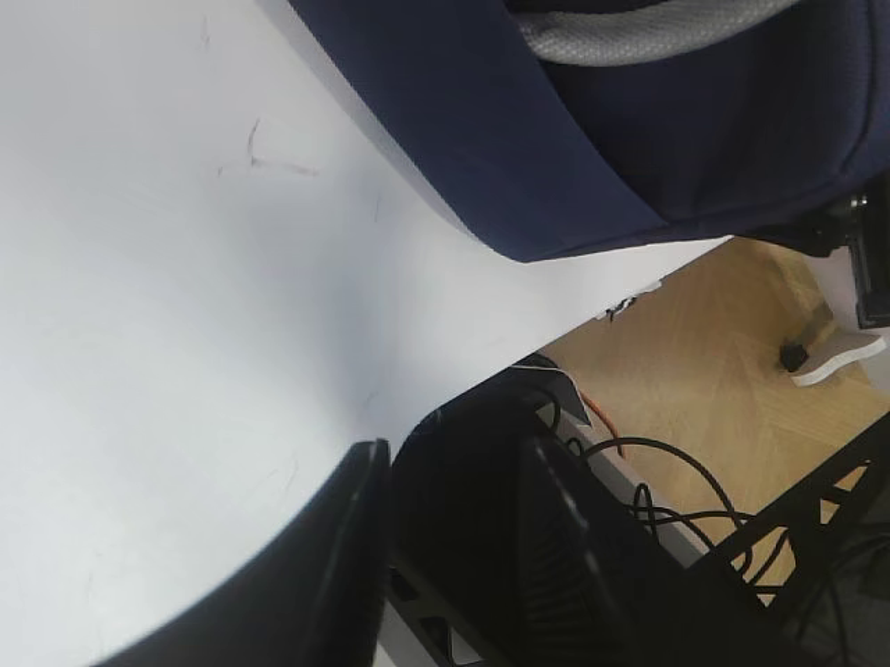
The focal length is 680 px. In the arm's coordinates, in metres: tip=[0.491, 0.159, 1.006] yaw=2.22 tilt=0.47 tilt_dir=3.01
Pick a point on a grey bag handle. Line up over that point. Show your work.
Grey bag handle: at (669, 28)
Going straight down, the gripper lands at: (295, 359)
Offset right in the picture ≈ 0.087 m
Offset up in the picture ≈ 0.111 m
Picture right, in the arm's axes = (cos(yaw), sin(yaw)) = (cos(2.22), sin(2.22)) = (-0.605, 0.797)
Picture up, in the arm's axes = (-sin(yaw), cos(yaw)) = (-0.797, -0.605)
Move = offset right · picture right + offset up · picture up = 0.087 · (-0.605, 0.797) + 0.111 · (-0.797, -0.605) = (-0.141, 0.002) m
Target = tip + move = (0.491, 0.159) + (-0.141, 0.002) = (0.350, 0.161) m
Length of the move = √((-0.141)² + 0.002²) = 0.141 m
Lined up before the move (within 0.02 m)? 0.141 ≥ 0.02, so no
